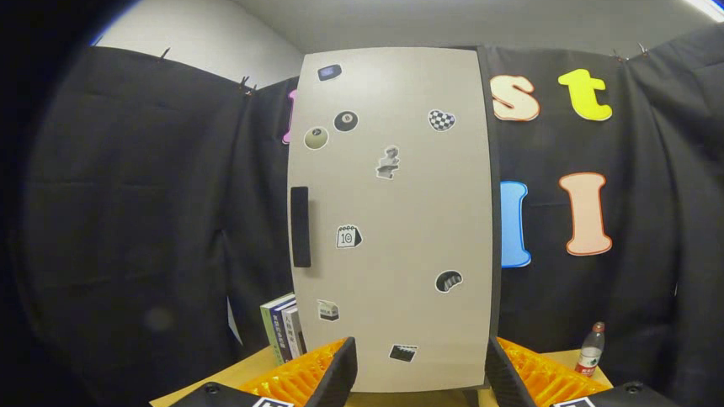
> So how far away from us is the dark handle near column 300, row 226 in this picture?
Its depth is about 42.4 cm.
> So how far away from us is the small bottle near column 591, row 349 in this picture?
Its depth is about 43.4 cm.
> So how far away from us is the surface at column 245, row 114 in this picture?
Its depth is about 138.7 cm.
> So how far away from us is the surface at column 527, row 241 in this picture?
Its depth is about 74.9 cm.
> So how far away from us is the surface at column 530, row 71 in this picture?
Its depth is about 80.6 cm.
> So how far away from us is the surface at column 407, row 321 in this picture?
Its depth is about 38.8 cm.
